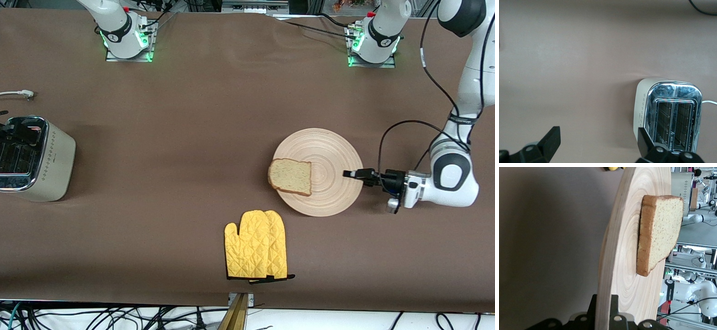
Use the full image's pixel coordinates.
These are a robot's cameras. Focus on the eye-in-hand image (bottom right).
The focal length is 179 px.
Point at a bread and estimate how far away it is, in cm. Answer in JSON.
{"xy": [661, 231], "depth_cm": 24.5}
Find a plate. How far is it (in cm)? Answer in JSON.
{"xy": [628, 240], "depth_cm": 20.5}
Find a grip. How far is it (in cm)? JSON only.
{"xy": [619, 327], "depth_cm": 10.6}
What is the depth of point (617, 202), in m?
0.117
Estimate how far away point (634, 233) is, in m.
0.215
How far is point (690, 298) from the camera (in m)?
1.026
